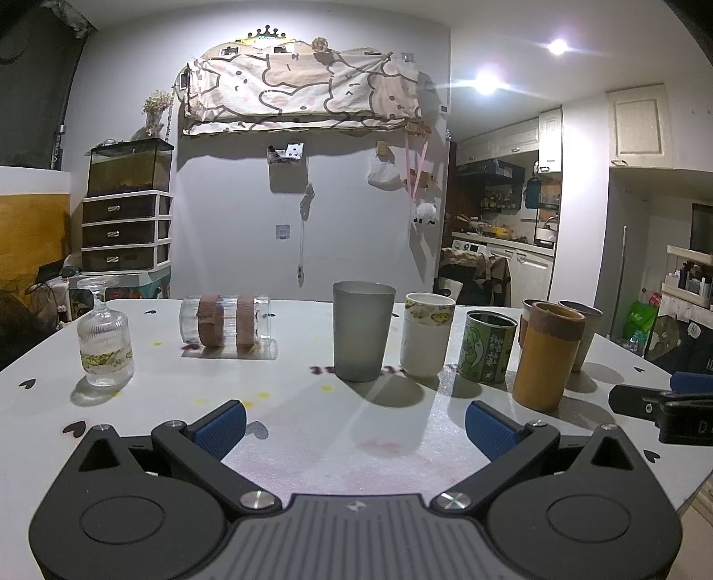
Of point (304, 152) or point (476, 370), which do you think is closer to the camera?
point (476, 370)

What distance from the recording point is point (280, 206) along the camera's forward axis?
1.21 meters

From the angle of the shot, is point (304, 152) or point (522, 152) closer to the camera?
point (304, 152)

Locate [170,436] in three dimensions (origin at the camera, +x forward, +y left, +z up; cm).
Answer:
(8.1, 5.3, -3.1)

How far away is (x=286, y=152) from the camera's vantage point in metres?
1.12

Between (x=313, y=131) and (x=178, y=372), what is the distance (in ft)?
3.65

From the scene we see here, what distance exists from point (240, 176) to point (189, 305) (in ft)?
3.02

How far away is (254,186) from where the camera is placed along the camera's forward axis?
1165mm

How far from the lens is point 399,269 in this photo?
54.16 inches

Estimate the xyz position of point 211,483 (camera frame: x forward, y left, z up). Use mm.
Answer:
(63, 32, -35)

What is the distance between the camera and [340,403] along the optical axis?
1.163 feet

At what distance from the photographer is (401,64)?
1054mm

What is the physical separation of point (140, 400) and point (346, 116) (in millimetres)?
1211

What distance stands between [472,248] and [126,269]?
9.166 feet

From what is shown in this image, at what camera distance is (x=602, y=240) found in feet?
4.79

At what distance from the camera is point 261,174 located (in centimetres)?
115.3

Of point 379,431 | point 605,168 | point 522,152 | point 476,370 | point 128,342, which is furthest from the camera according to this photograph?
point 522,152

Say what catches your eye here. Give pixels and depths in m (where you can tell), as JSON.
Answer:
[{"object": "white table", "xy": [311, 428], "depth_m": 0.304}, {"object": "ribbed stemmed glass", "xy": [104, 343]}]
